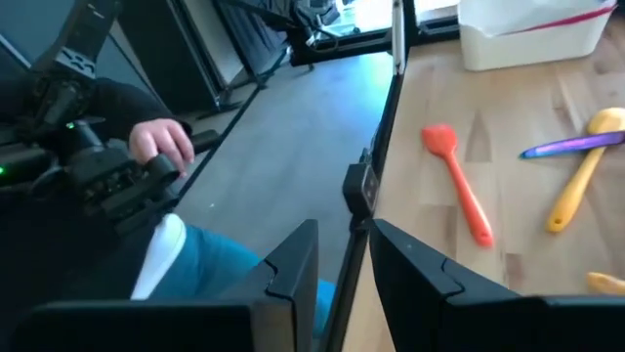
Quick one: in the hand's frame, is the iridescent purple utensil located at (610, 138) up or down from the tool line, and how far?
The gripper's vertical error to the iridescent purple utensil located at (610, 138), expressed in its own frame, is 26 mm down.
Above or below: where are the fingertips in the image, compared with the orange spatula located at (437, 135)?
In the image, the fingertips are below the orange spatula located at (437, 135).
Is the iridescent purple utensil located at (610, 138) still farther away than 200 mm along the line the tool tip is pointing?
yes
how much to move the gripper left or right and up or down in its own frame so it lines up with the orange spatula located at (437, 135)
The alignment correction needed for the orange spatula located at (437, 135) in the gripper's frame is 155 mm to the right and 47 mm down.
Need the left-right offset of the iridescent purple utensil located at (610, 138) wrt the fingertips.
Centering the tool tip on the iridescent purple utensil located at (610, 138) calls for a sideways translation of 311 mm to the right.
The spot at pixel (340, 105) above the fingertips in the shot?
Yes.
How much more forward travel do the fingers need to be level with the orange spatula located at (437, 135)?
The approach depth from the fingertips to the orange spatula located at (437, 135) is about 338 mm.
